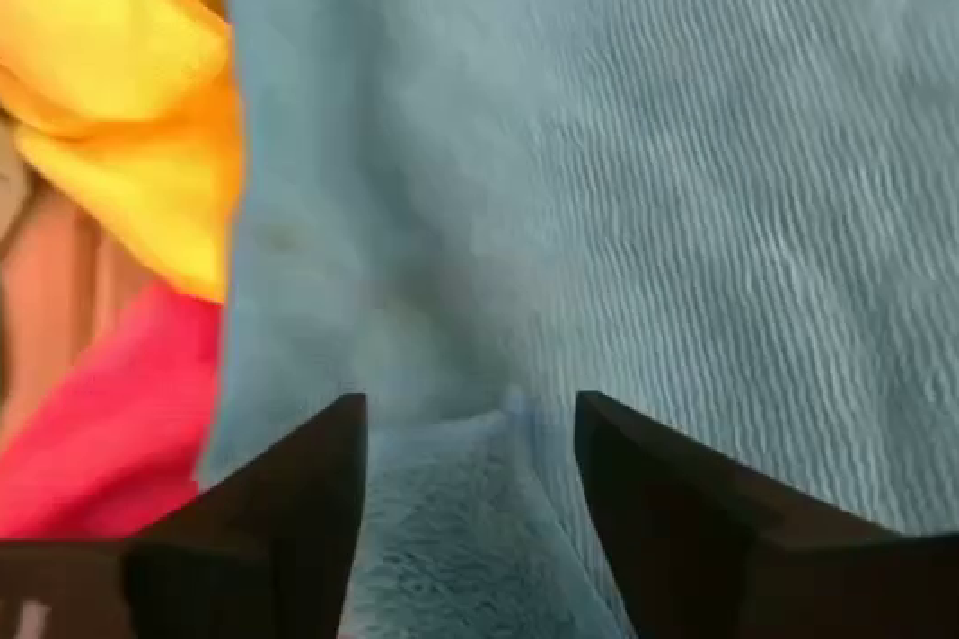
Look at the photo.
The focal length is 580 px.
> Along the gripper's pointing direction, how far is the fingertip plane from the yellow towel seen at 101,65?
Around 4.2 in
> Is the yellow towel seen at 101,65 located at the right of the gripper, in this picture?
No
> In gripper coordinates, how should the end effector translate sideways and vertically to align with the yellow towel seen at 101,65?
Left 4.4 in / up 2.6 in
